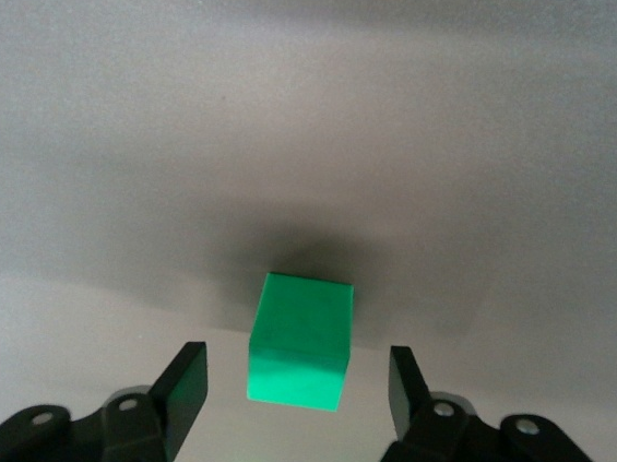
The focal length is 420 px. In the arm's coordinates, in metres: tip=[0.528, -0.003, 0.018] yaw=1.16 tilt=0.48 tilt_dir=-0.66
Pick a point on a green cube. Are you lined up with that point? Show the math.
Green cube: pixel (300, 338)
Going straight down, the gripper lands at: (296, 379)
Gap right in the picture: about 0.004 m
Gap up in the picture: about 0.027 m
Picture right, in the arm's axes = (cos(yaw), sin(yaw)) = (cos(1.16), sin(1.16)) = (0.399, 0.917)
Picture up, in the arm's axes = (-sin(yaw), cos(yaw)) = (-0.917, 0.399)
Move = gap right * picture right + gap up * picture up = 0.004 * (0.399, 0.917) + 0.027 * (-0.917, 0.399) = (-0.023, 0.014) m
Target = tip + move = (0.528, -0.003) + (-0.023, 0.014) = (0.505, 0.011) m
Length of the move = sqrt((-0.023)^2 + 0.014^2) = 0.027 m
Lined up (within 0.02 m)? 0.027 >= 0.02, so no
